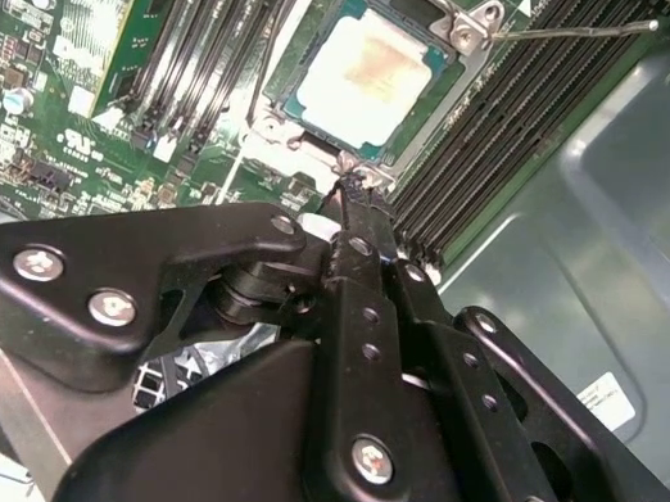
* **sensor-to-cpu seen at (369, 78) distance:** 19.8 centimeters
* **foreground pick, the surface at (202, 180) vs the surface at (243, 26):** the surface at (243, 26)
* **the surface at (605, 147) range from camera:** 20.9 centimeters
* **the surface at (358, 168) depth from viewpoint:** 22.4 centimeters
* **the surface at (537, 415) depth beyond the surface at (367, 435):** 3.8 centimeters
* **measured depth of the surface at (114, 281):** 7.3 centimeters
